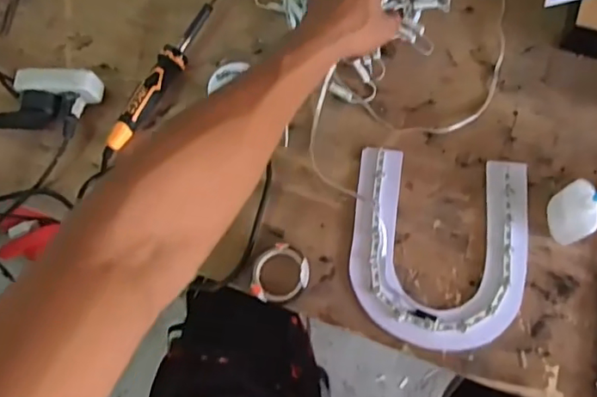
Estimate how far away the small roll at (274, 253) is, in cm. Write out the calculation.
Opposite edges: (251, 272), (310, 272)
Real span ≈ 5.5 cm
Span in the image = 310 - 251 = 59 px
Focal length ≈ 530 px
Distance from the camera = focal length · real span / span in the image = 530 · 5.5 / 59 = 49.4 cm
